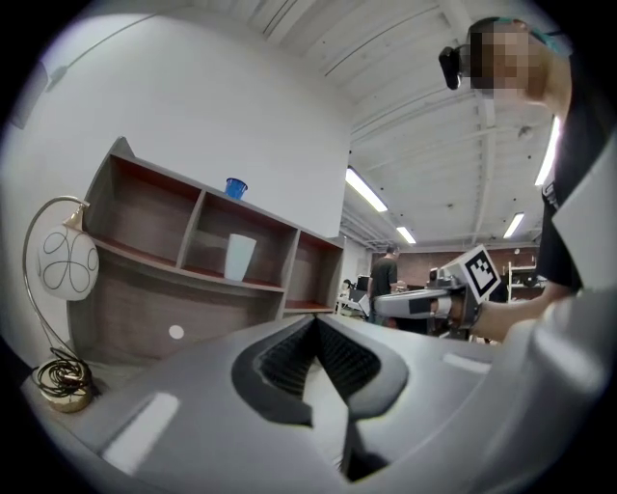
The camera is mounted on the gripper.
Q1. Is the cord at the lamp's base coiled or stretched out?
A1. Coiled

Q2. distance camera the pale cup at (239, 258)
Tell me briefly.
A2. Depth: 36.9 cm.

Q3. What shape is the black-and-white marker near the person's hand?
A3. Square

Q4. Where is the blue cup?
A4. On top of the shelf unit

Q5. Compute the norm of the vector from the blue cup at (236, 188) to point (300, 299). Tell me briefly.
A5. I get 51.3 cm.

